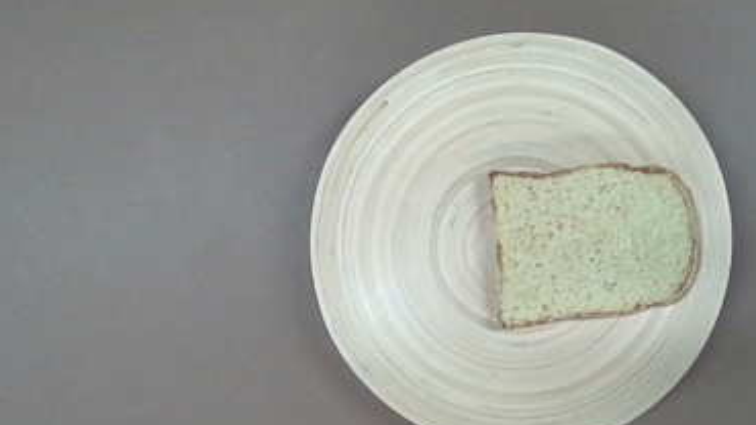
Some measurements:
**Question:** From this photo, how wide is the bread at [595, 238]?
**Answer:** ~5.6 in

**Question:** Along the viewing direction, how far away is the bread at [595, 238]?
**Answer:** ~22.5 in

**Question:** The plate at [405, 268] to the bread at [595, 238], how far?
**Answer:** ~5.6 in

